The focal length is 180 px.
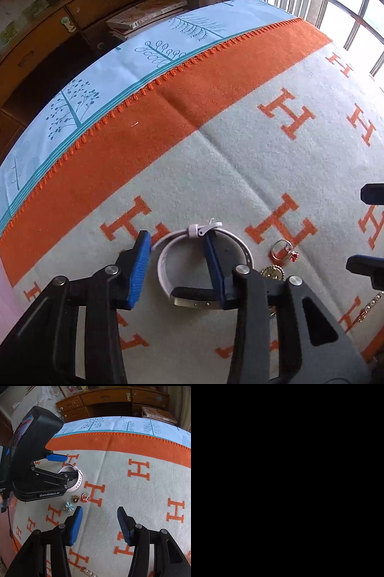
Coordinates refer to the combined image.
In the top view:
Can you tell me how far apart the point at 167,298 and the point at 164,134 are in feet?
0.45

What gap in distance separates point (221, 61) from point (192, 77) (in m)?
0.04

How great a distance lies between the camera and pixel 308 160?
0.13 m

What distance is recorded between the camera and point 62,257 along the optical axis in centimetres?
13.8

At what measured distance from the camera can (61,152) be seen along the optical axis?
0.16m

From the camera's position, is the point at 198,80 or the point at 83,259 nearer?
the point at 83,259

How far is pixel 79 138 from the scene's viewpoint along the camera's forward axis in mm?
158

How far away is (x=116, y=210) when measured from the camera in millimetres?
141

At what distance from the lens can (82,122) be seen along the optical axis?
6.47 inches

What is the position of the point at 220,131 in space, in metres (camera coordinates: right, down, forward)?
(0.024, -0.050, 0.145)

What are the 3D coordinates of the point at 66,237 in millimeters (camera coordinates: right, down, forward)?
(-120, 46, 141)

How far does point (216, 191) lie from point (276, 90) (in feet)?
0.40

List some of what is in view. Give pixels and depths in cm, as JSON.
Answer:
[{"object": "pale pink watch", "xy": [183, 257], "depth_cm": 13.1}, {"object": "orange-and-grey blanket", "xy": [241, 165], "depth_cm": 13.9}]

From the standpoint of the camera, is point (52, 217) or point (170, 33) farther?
point (170, 33)

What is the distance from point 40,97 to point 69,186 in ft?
2.86

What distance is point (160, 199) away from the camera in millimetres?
140

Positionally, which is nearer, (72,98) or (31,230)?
(31,230)

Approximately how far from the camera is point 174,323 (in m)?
0.12
